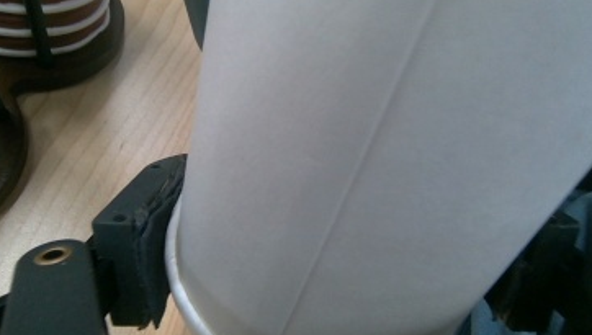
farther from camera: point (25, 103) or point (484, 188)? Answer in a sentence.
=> Out of point (25, 103) and point (484, 188), the one further from the camera is point (25, 103).
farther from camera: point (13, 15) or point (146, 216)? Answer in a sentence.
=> Out of point (13, 15) and point (146, 216), the one further from the camera is point (13, 15).
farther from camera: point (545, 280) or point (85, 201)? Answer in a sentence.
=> Out of point (545, 280) and point (85, 201), the one further from the camera is point (85, 201).
